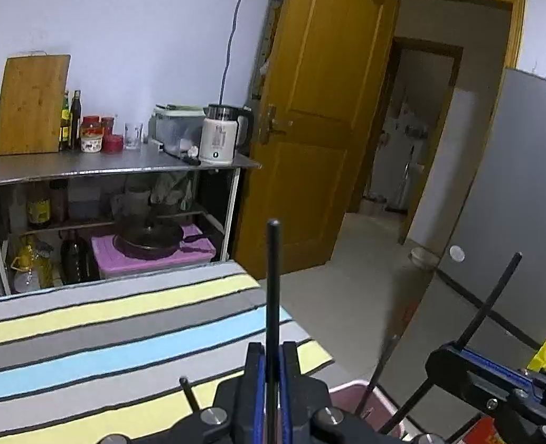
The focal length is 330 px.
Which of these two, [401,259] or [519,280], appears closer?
[519,280]

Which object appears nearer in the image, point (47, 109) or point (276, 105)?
point (47, 109)

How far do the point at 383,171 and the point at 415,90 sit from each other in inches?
41.23

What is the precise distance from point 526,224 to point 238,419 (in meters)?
1.05

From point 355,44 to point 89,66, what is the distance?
1.31 meters

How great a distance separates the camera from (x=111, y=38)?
3.787ft

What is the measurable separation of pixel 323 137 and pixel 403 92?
2.23m

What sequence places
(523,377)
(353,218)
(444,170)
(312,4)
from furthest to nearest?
(353,218) > (444,170) > (312,4) > (523,377)

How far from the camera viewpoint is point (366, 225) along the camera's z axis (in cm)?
319.8

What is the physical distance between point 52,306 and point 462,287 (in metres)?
1.14

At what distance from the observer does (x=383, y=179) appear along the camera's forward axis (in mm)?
3670

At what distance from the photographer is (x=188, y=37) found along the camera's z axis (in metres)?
1.36

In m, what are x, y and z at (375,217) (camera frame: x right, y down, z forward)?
(1.160, -0.069, 3.563)

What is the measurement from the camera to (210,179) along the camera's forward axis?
1677mm

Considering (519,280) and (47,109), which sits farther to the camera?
(47,109)

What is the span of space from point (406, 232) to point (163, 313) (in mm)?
2885

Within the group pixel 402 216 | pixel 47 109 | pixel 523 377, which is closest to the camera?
pixel 523 377

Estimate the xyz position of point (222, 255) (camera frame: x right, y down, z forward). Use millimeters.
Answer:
(-239, 155, 1505)

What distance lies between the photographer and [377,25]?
1.53m

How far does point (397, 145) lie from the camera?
361.5cm

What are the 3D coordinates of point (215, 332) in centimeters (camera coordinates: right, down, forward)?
(-8.6, 16.3, 46.1)

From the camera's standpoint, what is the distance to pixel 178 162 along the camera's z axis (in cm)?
123.0

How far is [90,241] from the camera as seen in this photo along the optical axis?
131.4 centimetres
